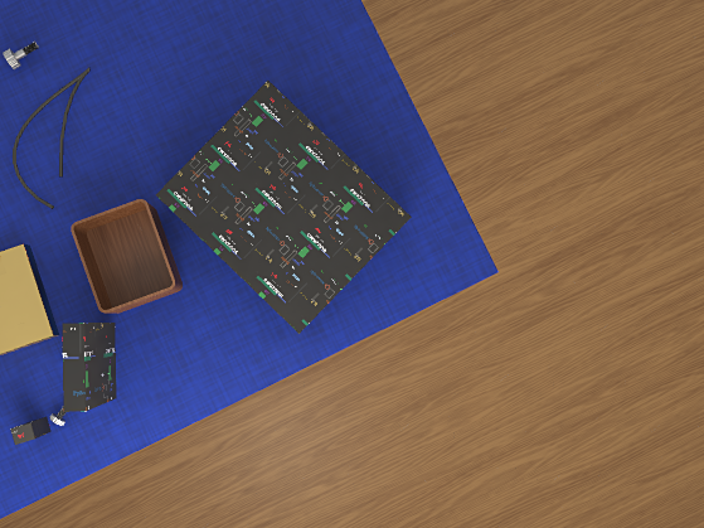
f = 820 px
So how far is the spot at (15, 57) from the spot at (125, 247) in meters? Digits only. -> 0.27
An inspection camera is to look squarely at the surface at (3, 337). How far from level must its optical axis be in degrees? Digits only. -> 90
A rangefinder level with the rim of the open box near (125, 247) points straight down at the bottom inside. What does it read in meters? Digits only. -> 0.06
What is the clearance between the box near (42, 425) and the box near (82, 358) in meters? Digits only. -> 0.07
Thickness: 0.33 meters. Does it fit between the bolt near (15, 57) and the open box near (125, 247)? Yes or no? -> No
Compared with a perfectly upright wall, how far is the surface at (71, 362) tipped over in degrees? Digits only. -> 90
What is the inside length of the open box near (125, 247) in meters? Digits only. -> 0.11
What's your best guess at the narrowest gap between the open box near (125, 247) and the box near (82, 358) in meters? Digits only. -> 0.01
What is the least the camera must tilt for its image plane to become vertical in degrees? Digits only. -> 85
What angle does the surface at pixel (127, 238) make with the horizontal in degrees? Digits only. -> 0
